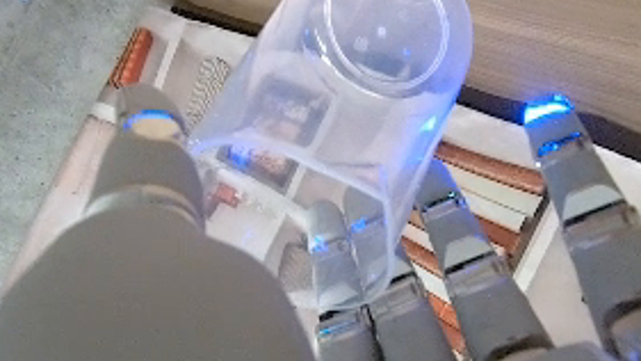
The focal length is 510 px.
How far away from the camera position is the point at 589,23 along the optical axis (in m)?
0.40

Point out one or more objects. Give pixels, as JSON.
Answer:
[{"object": "see-through cup", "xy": [363, 69]}]

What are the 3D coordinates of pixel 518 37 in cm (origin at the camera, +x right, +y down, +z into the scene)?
(17.2, -11.1, 47.0)

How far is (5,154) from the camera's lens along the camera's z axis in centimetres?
94.1

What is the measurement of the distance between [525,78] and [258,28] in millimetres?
449

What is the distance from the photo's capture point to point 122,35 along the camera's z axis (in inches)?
41.21

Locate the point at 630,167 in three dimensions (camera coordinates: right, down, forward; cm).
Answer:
(28.1, -0.7, 47.9)

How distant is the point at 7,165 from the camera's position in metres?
0.95

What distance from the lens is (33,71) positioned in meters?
0.94

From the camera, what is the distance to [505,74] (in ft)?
1.78

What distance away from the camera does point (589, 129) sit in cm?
52.5

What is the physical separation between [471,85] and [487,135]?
0.07m

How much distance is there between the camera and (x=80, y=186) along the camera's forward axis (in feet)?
2.91
